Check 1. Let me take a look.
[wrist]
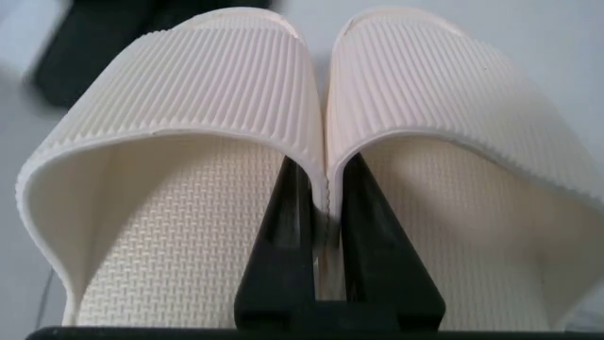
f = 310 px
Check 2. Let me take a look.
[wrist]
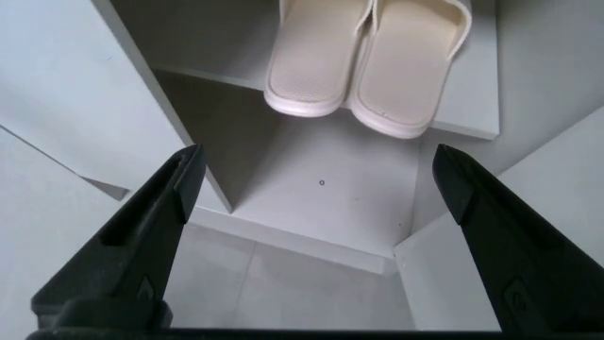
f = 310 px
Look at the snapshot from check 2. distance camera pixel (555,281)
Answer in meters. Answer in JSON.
{"value_m": 0.066}
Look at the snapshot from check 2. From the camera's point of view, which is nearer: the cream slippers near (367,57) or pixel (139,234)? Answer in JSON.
{"value": "pixel (139,234)"}
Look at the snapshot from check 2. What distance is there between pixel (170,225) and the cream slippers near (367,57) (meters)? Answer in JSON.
{"value_m": 0.203}
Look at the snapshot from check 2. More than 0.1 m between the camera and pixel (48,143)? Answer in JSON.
{"value": true}
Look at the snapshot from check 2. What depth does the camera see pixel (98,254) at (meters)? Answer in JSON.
{"value_m": 0.071}
